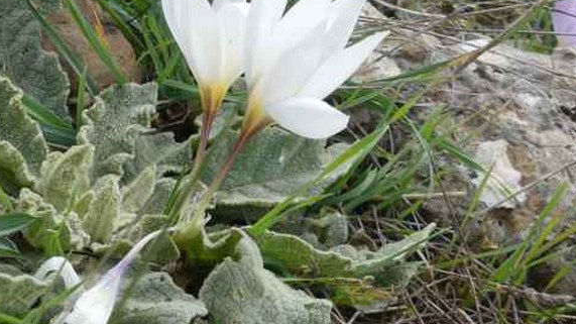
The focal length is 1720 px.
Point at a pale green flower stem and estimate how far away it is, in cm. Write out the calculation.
Location: (196, 164)
Endpoints: (174, 218), (213, 111)
Size in pixels = sqrt((213 - 174)**2 + (218 - 111)**2) = 114 px
Real size ~ 3.6 cm
Depth = focal length * real size / size in pixels = 1720 * 3.6 / 114 = 54.3 cm
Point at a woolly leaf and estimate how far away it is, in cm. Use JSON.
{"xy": [260, 322], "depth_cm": 57.7}
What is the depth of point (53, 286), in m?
0.539
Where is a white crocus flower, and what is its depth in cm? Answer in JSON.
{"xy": [300, 58], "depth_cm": 53.4}
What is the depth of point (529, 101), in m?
0.772
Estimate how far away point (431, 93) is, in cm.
76.6
